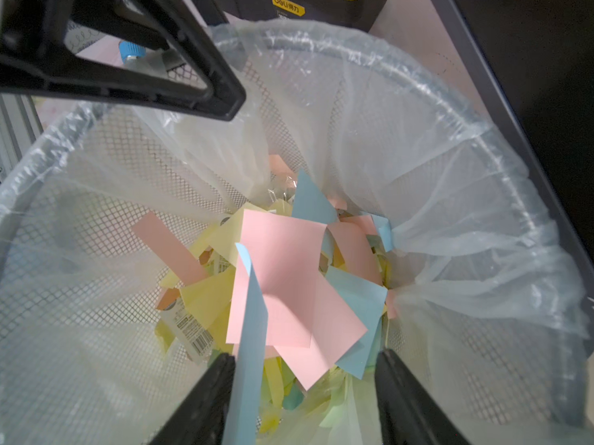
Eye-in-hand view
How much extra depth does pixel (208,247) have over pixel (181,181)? about 0.046 metres
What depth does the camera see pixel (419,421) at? about 0.068 metres
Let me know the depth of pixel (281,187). about 0.241 metres
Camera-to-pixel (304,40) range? about 0.118 metres
